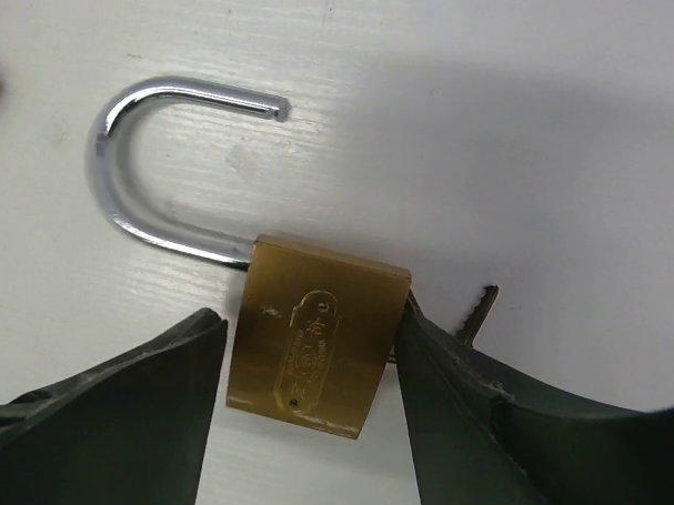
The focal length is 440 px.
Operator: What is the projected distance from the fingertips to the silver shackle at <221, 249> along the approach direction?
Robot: 23 mm forward.
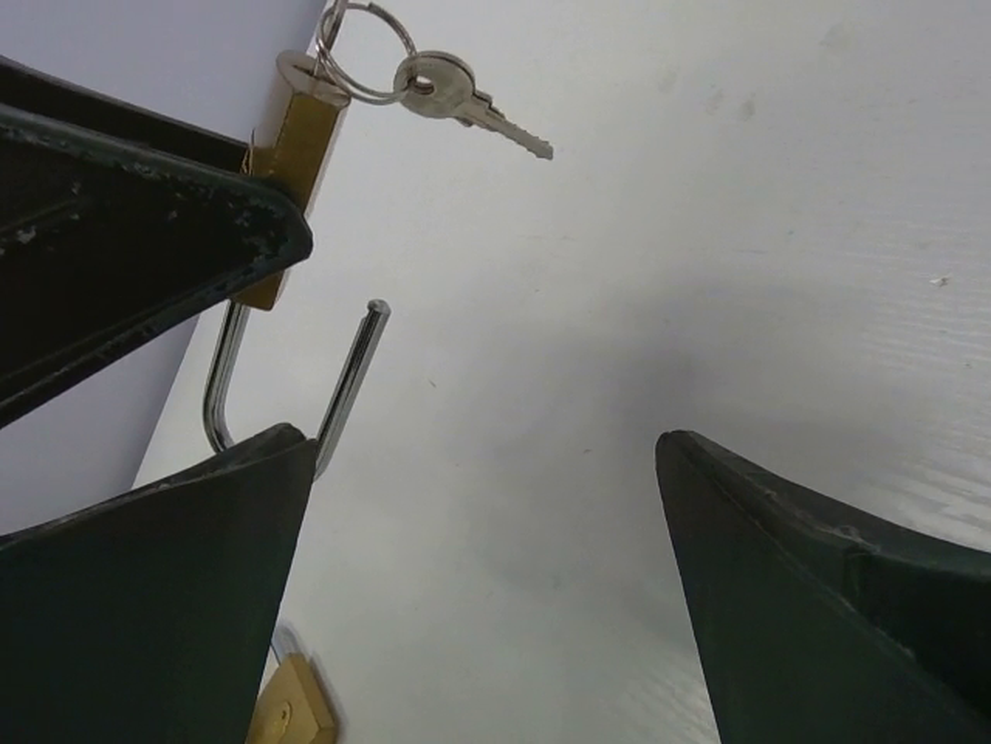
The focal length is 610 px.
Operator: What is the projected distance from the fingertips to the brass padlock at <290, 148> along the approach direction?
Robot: 23 mm forward.
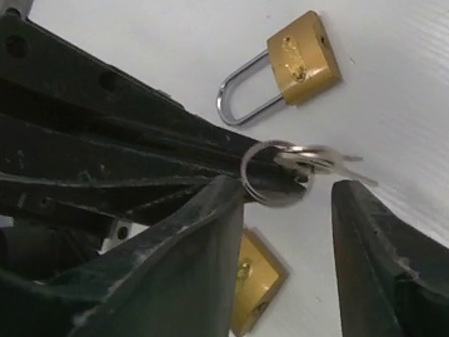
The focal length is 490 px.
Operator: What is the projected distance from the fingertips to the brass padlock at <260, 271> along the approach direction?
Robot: 68 mm forward.
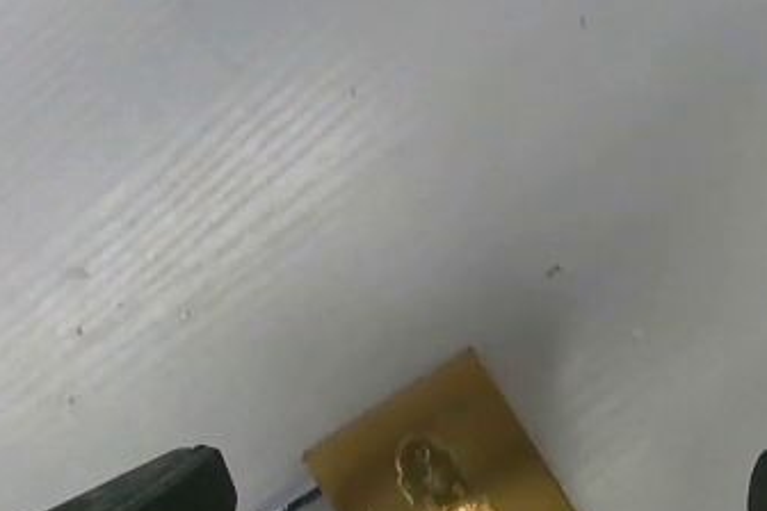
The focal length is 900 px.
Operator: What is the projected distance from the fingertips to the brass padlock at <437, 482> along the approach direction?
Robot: 37 mm forward.
